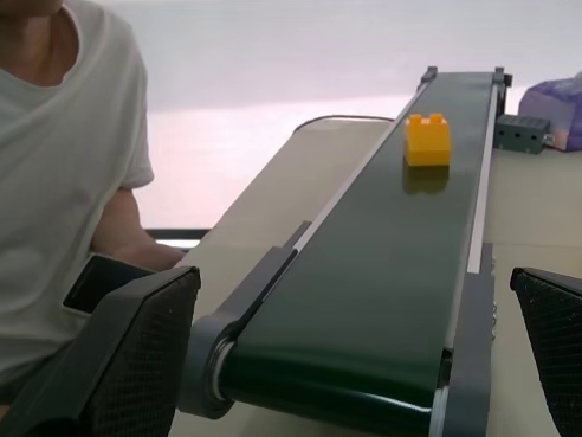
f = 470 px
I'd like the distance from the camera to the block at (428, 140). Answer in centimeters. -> The depth is 34.3 cm.
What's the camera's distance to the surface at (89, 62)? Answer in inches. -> 22.2 in.
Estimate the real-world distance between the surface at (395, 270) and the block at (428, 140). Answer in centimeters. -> ~15.6 cm
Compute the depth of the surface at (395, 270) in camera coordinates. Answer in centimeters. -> I'd estimate 22.0 cm.
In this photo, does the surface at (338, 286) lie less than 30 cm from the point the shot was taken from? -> yep
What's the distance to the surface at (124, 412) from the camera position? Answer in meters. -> Roughly 0.066 m from the viewpoint.
